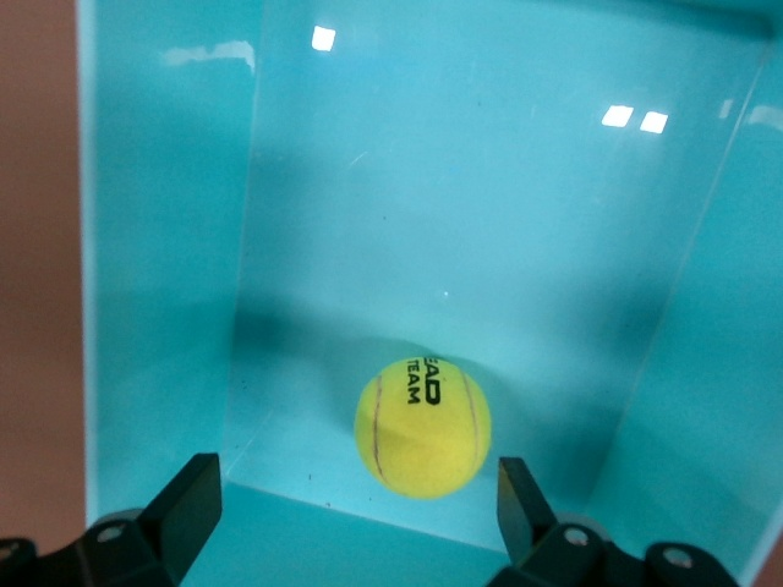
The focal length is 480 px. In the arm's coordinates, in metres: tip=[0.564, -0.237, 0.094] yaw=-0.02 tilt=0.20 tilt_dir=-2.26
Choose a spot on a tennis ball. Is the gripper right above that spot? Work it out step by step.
Tennis ball: at (422, 428)
Where the gripper would land: (381, 405)
Offset right in the image ≈ 0.018 m
Offset up in the image ≈ -0.006 m
Image right, in the arm's axes = (cos(yaw), sin(yaw)) = (cos(-0.02), sin(-0.02)) = (1.000, -0.020)
Image up, in the arm's axes = (-sin(yaw), cos(yaw)) = (0.020, 1.000)
Move = offset right × image right + offset up × image up = 0.018 × (1.000, -0.020) + (-0.006) × (0.020, 1.000) = (0.018, -0.006) m
New position = tip + move = (0.564, -0.237) + (0.018, -0.006) = (0.582, -0.243) m
Distance to move = √(0.018² + (-0.006)²) = 0.019 m
Lined up (within 0.02 m)? 0.019 < 0.02, so yes
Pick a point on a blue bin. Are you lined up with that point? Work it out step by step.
Blue bin: at (159, 245)
Where the gripper would land: (381, 405)
Offset right in the image ≈ -0.082 m
Offset up in the image ≈ 0.073 m
Image right, in the arm's axes = (cos(yaw), sin(yaw)) = (cos(-0.02), sin(-0.02)) = (1.000, -0.020)
Image up, in the arm's axes = (-sin(yaw), cos(yaw)) = (0.020, 1.000)
Move = offset right × image right + offset up × image up = -0.082 × (1.000, -0.020) + 0.073 × (0.020, 1.000) = (-0.081, 0.075) m
New position = tip + move = (0.564, -0.237) + (-0.081, 0.075) = (0.483, -0.162) m
Distance to move = √((-0.081)² + 0.075²) = 0.110 m
Lined up (within 0.02 m)? 0.110 ≥ 0.02, so no
